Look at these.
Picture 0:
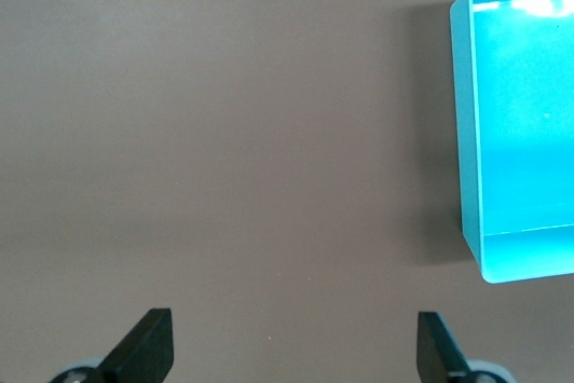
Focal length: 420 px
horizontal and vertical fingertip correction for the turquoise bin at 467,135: Right: 173 mm; up: 62 mm.
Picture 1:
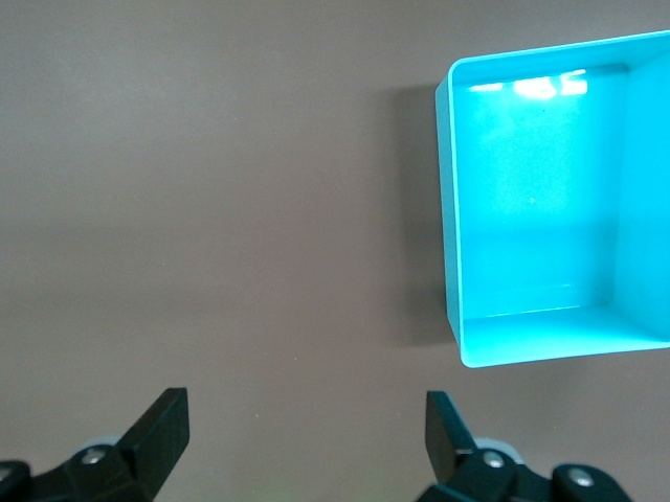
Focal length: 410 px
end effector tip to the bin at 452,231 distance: 316 mm.
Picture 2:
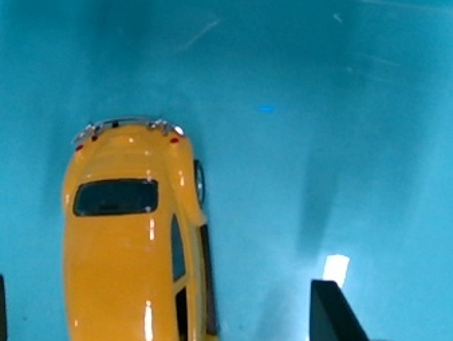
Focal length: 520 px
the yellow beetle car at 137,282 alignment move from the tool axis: Left: 6 mm; up: 10 mm.
